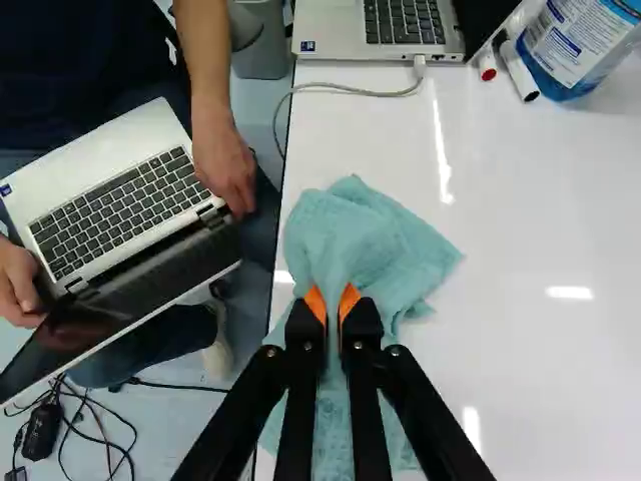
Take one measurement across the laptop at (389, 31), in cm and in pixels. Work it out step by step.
Real size ≈ 24.9 cm
Edges: (293, 31), (498, 31)
Size in pixels = 498 - 293 = 205 px
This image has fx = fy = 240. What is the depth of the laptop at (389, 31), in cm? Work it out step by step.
Depth = focal length · real size / size in pixels = 240 · 24.9 / 205 = 29.2 cm
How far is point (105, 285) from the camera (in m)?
0.38
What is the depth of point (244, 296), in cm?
97.2
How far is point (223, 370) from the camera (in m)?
0.85
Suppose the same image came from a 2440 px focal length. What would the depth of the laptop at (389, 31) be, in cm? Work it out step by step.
Depth = focal length · real size / size in pixels = 2440 · 24.9 / 205 = 296.4 cm
